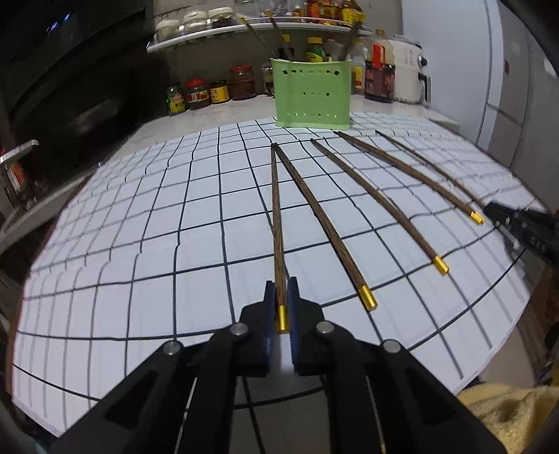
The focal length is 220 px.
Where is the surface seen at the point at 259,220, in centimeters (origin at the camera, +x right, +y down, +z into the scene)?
(-1.7, -1.3, 18.2)

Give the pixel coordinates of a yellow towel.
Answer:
(507,416)

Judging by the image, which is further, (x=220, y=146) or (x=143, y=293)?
(x=220, y=146)

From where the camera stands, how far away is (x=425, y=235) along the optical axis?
0.157 meters

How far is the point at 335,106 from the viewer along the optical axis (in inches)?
12.60

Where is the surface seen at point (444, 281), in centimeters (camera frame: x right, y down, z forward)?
(12.4, 3.4, 12.4)

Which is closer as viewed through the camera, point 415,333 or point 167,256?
point 415,333

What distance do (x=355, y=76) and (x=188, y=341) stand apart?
94.2 cm

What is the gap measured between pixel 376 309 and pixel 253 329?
3.17 inches

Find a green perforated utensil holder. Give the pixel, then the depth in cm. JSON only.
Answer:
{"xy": [311, 93], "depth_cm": 31.2}

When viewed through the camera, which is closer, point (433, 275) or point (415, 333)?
point (415, 333)

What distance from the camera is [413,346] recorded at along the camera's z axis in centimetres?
9.7

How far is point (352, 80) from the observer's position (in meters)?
0.657

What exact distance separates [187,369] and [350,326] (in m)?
0.091

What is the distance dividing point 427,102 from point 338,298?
948 mm

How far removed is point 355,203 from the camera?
19.2 cm

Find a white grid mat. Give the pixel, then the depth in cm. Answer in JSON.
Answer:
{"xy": [140, 244], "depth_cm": 16.9}

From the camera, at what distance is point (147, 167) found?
0.288 metres

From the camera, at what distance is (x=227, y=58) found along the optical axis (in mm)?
588

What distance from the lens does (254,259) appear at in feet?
0.501
